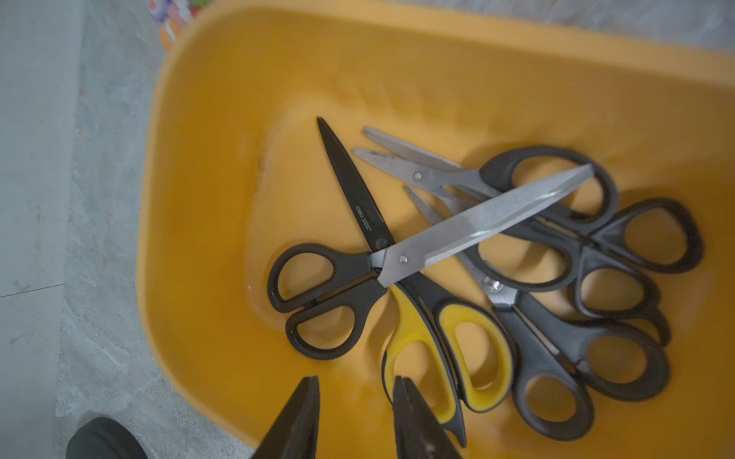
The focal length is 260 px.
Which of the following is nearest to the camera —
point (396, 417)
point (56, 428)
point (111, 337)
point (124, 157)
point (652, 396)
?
point (396, 417)

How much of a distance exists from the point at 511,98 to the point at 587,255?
73 millimetres

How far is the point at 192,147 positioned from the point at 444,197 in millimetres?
124

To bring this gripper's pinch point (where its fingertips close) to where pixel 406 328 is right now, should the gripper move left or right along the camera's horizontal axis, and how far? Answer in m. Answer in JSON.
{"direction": "right", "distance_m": 0.026}

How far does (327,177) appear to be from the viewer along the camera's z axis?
0.145 metres

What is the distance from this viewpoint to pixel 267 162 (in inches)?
6.06

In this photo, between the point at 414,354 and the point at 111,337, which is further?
the point at 111,337

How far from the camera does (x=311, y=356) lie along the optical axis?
0.154 meters

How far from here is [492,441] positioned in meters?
0.142

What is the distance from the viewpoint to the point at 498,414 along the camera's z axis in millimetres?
140

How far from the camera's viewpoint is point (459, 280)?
13.5 cm

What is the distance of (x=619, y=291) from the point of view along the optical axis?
0.115 meters

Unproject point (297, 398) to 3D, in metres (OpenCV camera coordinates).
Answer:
(-0.019, 0.046, 0.078)

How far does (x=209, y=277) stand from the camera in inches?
5.86

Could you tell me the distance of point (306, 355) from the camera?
0.155 m

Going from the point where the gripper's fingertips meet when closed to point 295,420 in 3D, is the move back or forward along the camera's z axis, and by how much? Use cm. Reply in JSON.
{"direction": "back", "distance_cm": 2.7}

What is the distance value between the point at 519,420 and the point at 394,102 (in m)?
0.168

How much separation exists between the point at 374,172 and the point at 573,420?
15.2 centimetres

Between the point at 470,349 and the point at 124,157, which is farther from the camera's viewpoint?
the point at 124,157

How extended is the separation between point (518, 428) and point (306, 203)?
164 mm

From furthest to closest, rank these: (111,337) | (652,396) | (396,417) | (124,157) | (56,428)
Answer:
(56,428), (111,337), (124,157), (652,396), (396,417)

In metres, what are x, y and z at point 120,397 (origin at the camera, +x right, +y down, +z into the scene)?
(-0.224, 0.140, 0.240)

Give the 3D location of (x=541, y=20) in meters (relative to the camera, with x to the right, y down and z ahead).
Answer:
(0.078, -0.088, 0.110)

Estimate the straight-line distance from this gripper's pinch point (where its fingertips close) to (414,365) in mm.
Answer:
66

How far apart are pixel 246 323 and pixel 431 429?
13.2 centimetres

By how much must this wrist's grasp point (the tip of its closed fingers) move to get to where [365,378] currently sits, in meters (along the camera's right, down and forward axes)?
(0.004, 0.031, 0.064)
